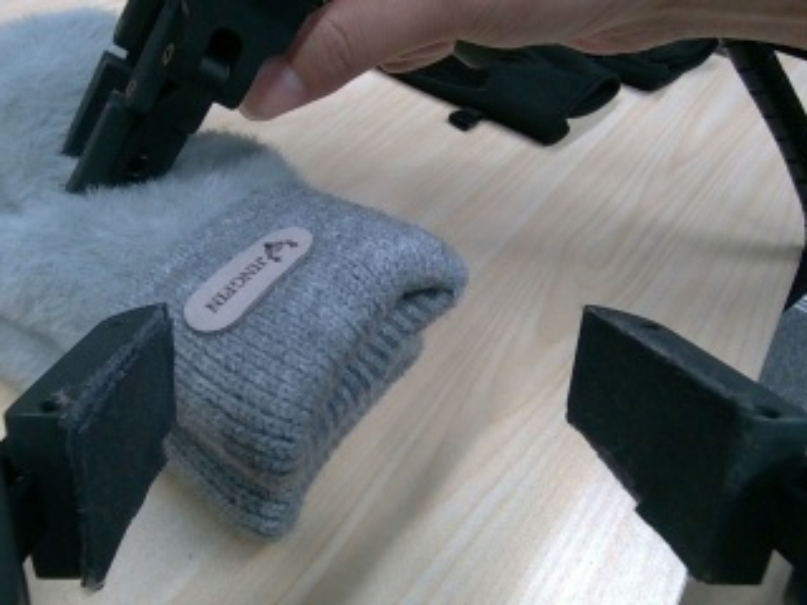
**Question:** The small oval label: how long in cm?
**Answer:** 3.4

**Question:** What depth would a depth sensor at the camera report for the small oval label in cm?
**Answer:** 12.3

